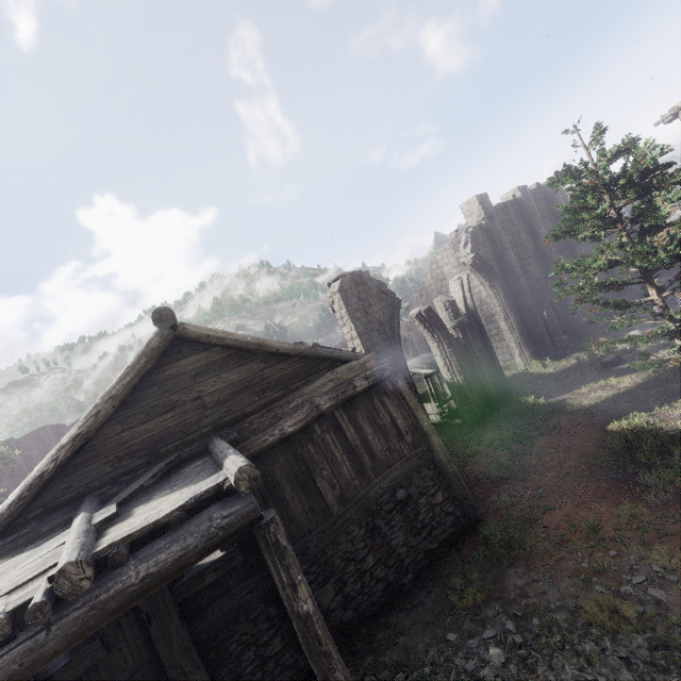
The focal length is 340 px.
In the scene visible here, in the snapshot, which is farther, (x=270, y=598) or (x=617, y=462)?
(x=617, y=462)

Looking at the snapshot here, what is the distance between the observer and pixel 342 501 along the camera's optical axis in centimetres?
798

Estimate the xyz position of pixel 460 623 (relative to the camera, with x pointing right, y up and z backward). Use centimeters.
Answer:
(233, -550, -663)

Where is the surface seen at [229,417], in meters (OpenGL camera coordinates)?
(-2.44, -1.70, -7.48)

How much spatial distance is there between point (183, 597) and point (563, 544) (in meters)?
7.85

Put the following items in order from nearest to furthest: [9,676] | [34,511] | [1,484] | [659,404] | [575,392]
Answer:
1. [9,676]
2. [34,511]
3. [659,404]
4. [575,392]
5. [1,484]

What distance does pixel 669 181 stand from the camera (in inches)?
331

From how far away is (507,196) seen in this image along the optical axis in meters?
24.9

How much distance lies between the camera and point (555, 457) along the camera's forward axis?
1084 centimetres

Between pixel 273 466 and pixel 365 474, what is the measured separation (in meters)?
2.28

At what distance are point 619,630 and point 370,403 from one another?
5.81 meters

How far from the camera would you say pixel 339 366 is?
8812 mm

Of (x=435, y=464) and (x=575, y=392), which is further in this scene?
(x=575, y=392)

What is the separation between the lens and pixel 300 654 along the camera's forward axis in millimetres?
6883

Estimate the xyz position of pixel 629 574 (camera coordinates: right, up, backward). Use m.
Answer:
(5.27, -4.26, -6.21)

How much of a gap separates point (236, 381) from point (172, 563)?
368cm

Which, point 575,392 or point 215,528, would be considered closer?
point 215,528

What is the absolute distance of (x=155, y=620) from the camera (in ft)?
19.1

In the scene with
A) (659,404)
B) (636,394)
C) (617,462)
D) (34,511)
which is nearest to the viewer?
(34,511)

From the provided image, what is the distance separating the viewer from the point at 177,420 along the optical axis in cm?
700

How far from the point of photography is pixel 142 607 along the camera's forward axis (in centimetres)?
588

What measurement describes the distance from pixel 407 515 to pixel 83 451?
23.7ft

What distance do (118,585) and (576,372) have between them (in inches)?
778
